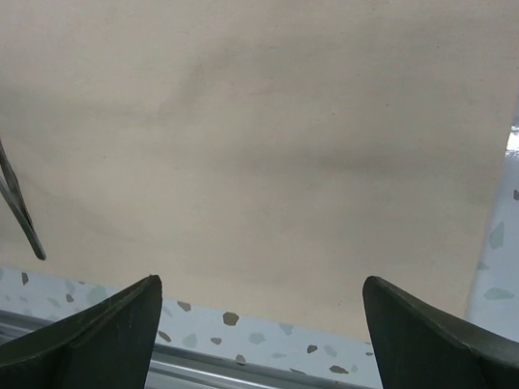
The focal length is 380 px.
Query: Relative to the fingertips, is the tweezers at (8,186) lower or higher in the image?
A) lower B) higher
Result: B
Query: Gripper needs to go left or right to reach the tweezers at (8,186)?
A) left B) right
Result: A
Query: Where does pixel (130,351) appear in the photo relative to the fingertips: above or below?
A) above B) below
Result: B
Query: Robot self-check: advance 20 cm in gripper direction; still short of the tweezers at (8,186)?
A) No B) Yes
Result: A
